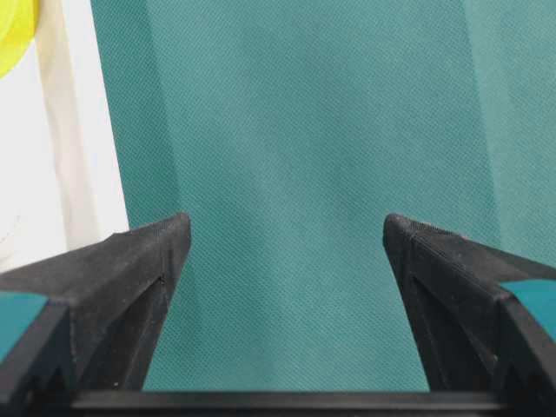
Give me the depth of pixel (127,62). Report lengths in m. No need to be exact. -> Depth: 0.23 m.
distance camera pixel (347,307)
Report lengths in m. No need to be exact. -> Approximately 0.22 m.
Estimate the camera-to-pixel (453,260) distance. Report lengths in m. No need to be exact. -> Somewhere near 0.11 m.
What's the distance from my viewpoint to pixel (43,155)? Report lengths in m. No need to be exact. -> Around 0.23 m.
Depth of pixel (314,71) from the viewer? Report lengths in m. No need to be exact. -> 0.23 m, roughly.
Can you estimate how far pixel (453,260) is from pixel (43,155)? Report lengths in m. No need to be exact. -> Around 0.18 m.
